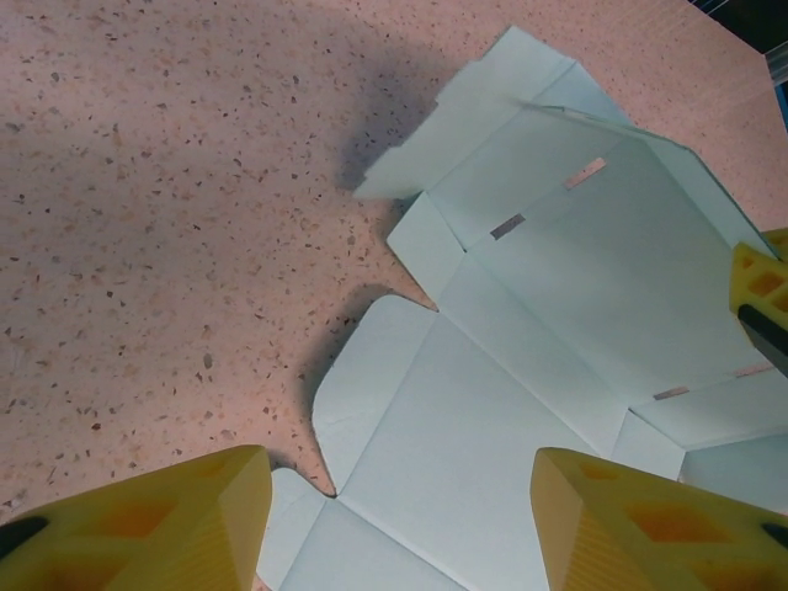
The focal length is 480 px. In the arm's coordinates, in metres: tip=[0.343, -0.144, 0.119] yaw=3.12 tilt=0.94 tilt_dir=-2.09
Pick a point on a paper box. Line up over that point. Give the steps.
Paper box: pixel (530, 357)
Going straight down, the gripper lands at: (245, 460)
Offset right in the picture ≈ 0.155 m
Offset up in the picture ≈ 0.054 m
Picture right, in the arm's axes = (cos(yaw), sin(yaw)) = (cos(3.12), sin(3.12)) = (-1.000, 0.022)
Picture up, in the arm's axes = (-sin(yaw), cos(yaw)) = (-0.022, -1.000)
Move = offset right × picture right + offset up × picture up = 0.155 × (-1.000, 0.022) + 0.054 × (-0.022, -1.000) = (-0.156, -0.051) m
New position = tip + move = (0.343, -0.144) + (-0.156, -0.051) = (0.187, -0.195) m
Distance to move = √((-0.156)² + (-0.051)²) = 0.164 m
Lined up to begin with (within 0.02 m)? 0.164 ≥ 0.02, so no
